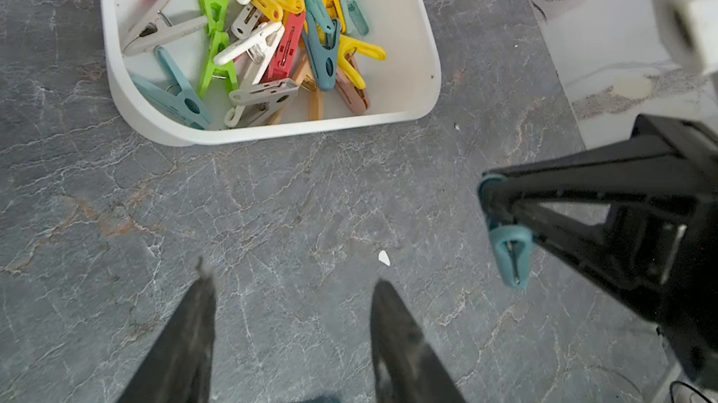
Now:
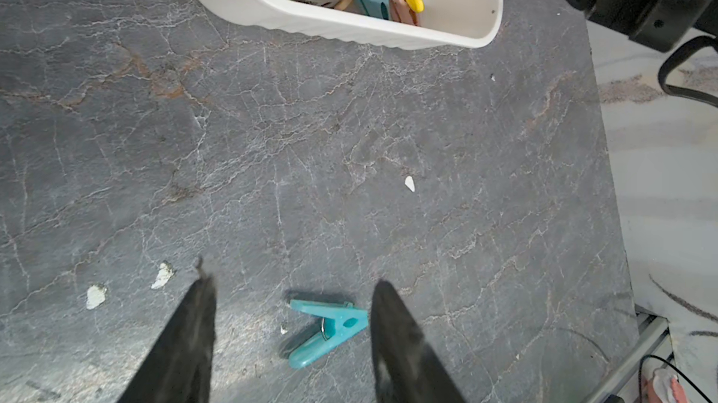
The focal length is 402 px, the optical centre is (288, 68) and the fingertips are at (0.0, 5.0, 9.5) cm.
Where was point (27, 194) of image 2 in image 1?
out of view
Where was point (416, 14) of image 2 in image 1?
[362, 90]
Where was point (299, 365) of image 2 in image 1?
out of view
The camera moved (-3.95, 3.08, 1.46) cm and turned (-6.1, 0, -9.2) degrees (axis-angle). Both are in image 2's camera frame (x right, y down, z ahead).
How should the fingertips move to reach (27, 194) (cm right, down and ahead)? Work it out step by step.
Same point in image 1: out of view, so can't triangulate
Estimated depth: about 16.8 cm
Right of the camera: about -10.9 cm
Down from the camera: about 4.9 cm
From the fingertips = (right, down, depth) - fingertips = (-10.9, 4.9, 16.8) - (0.0, 5.0, 9.5) = (-10.9, -0.1, 7.3) cm
Between the fingers? no
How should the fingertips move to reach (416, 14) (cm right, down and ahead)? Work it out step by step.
Same point in image 1: (362, 90)
Lens distortion: small
Without the rotation = (362, 90) rotated by (6.1, 0, 9.2) degrees = (361, 59)
Disparity in x = 361 - 416 = -55 px
Pixels from centre = 361 - 288 = 73 px
Depth = (focal length * move right - pixels from centre * move ahead) / disparity = (402 * (-3.95) - 73 * 1.46) / (-55) = (-1587.9 - 106.58) / (-55) = -1694.48 / (-55) = 30.8 cm
Right of the camera: about 9.8 cm
Down from the camera: about -3.9 cm
From the fingertips = (right, down, depth) - fingertips = (9.8, -3.9, 30.8) - (0.0, 5.0, 9.5) = (9.8, -8.9, 21.3) cm
Between the fingers? no
